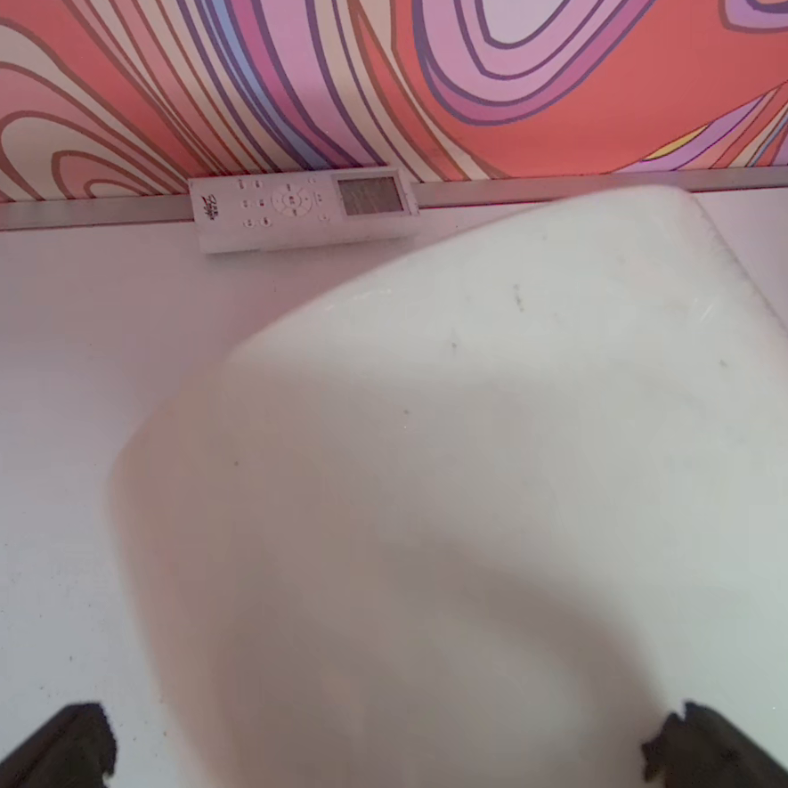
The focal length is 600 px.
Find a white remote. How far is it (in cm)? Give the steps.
Location: (298, 209)
Endpoints: (194, 216), (415, 201)
Size in the image = √((415 - 194)² + (216 - 201)²) = 222 px
True size ≈ 15.1 cm
Depth = focal length · true size / size in the image = 600 · 15.1 / 222 = 40.8 cm
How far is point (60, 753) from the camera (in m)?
0.086
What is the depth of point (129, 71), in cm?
34.2
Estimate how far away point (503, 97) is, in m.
0.424
